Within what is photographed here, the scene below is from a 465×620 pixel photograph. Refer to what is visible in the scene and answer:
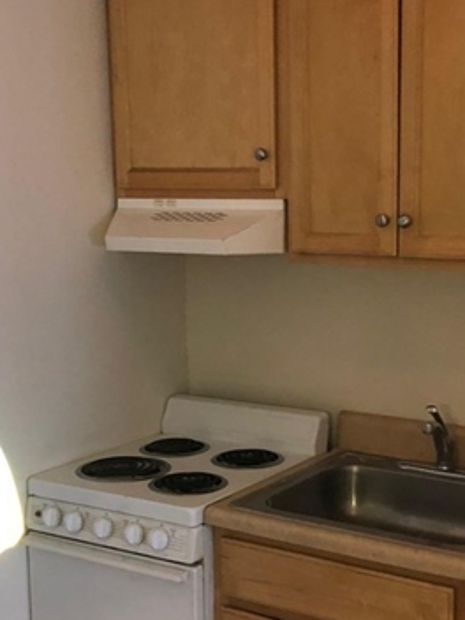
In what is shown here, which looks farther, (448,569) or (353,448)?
(353,448)

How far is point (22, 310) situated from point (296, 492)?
33.5 inches

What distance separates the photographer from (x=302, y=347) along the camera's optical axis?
317cm

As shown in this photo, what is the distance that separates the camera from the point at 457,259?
2522 millimetres

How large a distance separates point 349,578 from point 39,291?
1.08 meters

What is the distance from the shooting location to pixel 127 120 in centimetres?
297

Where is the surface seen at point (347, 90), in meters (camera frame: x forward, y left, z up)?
(2.62, -0.28, 0.53)

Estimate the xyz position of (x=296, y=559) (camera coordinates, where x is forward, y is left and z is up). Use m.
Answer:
(2.48, -0.15, -0.58)

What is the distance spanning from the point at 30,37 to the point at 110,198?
0.49 metres

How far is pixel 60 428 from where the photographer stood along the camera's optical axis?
293cm

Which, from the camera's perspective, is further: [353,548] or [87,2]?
[87,2]

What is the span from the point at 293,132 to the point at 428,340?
69 cm

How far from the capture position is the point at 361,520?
2.92 metres

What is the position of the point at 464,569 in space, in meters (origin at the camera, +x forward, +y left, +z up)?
(2.22, -0.48, -0.54)

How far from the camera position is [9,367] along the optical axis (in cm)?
274

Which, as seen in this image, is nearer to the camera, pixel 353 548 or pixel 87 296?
pixel 353 548

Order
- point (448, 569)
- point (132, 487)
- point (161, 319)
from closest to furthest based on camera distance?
1. point (448, 569)
2. point (132, 487)
3. point (161, 319)

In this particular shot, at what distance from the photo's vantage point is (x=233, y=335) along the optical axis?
330cm

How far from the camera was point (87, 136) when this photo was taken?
2.94 m

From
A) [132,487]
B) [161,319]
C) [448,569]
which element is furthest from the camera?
[161,319]

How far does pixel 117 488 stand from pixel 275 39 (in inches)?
46.6

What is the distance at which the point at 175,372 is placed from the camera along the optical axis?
3.35 m

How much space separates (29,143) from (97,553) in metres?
1.05
